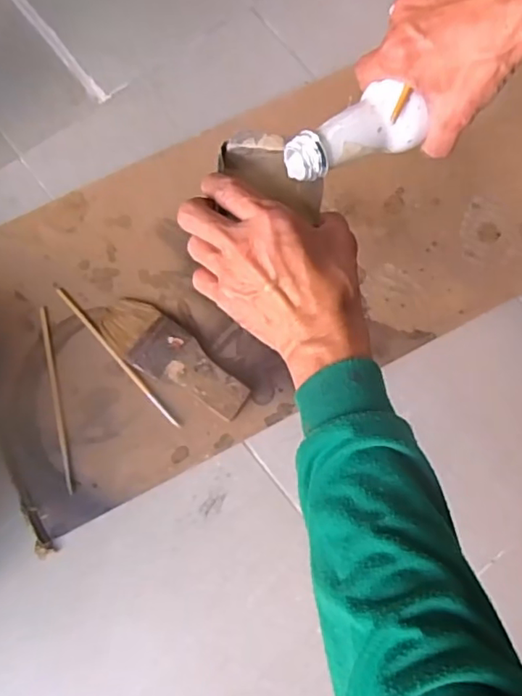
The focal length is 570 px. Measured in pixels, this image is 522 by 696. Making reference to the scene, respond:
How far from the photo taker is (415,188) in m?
0.58

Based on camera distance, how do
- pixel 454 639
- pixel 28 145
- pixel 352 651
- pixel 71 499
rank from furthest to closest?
pixel 28 145
pixel 71 499
pixel 352 651
pixel 454 639

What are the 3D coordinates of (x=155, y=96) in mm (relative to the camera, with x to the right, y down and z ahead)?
(-111, -265, 627)

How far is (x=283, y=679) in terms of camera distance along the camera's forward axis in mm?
479

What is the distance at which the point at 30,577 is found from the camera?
0.50m

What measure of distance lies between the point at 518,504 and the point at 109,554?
1.229 feet

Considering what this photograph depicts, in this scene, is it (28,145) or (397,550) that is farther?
(28,145)

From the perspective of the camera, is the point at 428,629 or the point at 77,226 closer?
the point at 428,629

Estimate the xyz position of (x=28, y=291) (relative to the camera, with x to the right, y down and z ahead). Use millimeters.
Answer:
(-220, -53, 561)

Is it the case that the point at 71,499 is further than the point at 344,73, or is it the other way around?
the point at 344,73

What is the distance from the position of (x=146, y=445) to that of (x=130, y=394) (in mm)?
50

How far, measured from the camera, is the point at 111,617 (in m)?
0.49

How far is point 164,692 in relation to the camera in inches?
18.77

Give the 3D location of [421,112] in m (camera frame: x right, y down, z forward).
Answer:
(0.114, -0.167, 0.409)

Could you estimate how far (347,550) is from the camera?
267 millimetres

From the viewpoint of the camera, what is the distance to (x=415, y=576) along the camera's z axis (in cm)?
24.4

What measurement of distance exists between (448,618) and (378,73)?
35.3 cm

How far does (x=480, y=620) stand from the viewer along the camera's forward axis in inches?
9.07

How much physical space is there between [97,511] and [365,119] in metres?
0.39

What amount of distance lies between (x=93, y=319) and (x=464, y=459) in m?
0.38

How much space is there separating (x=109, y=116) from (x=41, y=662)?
20.74 inches

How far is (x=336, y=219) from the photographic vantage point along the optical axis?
409mm

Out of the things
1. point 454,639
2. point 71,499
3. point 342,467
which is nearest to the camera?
point 454,639
